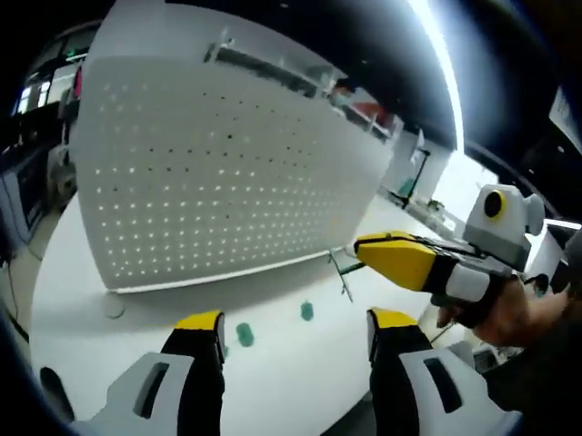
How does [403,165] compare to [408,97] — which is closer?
[408,97]

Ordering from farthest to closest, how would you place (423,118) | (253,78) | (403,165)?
(403,165)
(423,118)
(253,78)

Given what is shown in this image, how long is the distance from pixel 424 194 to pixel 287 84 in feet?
13.993

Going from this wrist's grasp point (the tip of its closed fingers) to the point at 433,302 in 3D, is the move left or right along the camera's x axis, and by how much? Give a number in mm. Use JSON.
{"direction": "right", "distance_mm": 104}

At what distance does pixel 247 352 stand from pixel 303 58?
11.742 feet

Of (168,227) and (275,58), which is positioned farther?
(275,58)

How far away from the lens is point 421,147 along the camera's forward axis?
5.920ft

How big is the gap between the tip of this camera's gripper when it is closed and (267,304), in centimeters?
27.3

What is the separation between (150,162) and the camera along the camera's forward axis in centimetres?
18.3

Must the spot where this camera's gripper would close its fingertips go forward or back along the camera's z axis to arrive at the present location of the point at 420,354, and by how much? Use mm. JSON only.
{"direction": "back", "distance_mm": 71}

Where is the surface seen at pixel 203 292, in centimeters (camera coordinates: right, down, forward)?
(-17.7, 13.8, 33.0)

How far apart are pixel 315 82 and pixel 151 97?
112.17 inches

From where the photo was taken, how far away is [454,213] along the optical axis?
12.075 feet

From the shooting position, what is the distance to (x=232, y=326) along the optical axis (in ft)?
0.961

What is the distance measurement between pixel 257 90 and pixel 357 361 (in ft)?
1.612

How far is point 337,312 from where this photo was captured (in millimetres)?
400

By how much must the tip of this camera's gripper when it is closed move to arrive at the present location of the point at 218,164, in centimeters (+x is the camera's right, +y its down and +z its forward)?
(-10.2, -13.1, 12.3)

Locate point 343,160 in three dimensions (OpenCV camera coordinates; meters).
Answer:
(0.109, -0.137, 0.402)

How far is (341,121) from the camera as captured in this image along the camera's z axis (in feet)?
1.087

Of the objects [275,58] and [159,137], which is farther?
[275,58]

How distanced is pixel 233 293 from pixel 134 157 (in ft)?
0.993

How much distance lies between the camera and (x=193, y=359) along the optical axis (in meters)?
0.058

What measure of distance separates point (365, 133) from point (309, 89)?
9.393 ft

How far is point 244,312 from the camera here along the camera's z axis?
1.079 feet

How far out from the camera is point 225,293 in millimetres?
351

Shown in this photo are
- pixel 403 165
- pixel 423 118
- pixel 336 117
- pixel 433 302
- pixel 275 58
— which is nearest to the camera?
pixel 433 302

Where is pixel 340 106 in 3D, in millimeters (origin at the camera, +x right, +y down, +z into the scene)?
(877, -2168, 3087)
